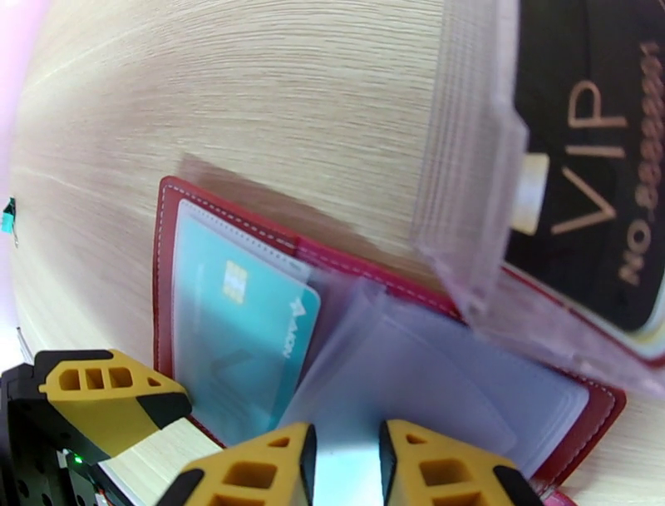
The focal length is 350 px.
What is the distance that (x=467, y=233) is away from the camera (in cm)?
7.8

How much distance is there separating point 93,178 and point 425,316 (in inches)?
6.99

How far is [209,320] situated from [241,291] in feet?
0.071

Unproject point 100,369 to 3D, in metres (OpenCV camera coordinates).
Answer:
(-0.097, 0.043, 0.108)

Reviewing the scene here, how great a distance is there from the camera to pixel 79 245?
0.165m

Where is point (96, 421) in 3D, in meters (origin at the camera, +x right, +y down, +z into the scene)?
(-0.100, 0.064, 0.100)

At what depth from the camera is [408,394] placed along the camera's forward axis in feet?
0.283

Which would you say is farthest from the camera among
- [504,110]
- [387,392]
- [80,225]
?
[80,225]

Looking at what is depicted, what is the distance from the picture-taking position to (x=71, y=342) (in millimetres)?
206

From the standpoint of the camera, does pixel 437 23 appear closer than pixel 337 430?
Yes

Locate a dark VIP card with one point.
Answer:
(598,167)

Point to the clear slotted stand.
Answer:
(474, 192)

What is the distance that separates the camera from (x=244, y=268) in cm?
9.7

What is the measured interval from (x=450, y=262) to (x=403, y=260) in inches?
0.47

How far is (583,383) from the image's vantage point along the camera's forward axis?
0.069 meters

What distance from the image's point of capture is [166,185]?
0.106 metres

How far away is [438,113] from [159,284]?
0.389 feet

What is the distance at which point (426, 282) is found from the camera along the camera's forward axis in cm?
8.5

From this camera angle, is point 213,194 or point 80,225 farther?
point 80,225
